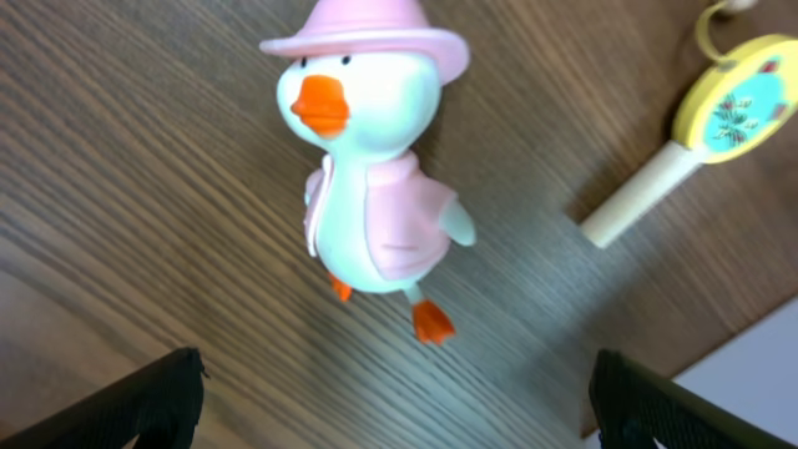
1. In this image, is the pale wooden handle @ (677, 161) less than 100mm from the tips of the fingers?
No
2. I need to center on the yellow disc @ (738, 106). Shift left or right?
To reach the yellow disc @ (738, 106), the hand has to go right.
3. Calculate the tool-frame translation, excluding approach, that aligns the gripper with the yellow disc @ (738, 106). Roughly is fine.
To line the gripper up with the yellow disc @ (738, 106) in its own frame, it should move 13cm to the right and 5cm up.
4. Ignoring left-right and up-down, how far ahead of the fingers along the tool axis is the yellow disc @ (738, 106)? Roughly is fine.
In the pointing direction, the distance still to close between the jaws and the yellow disc @ (738, 106) is 9cm.
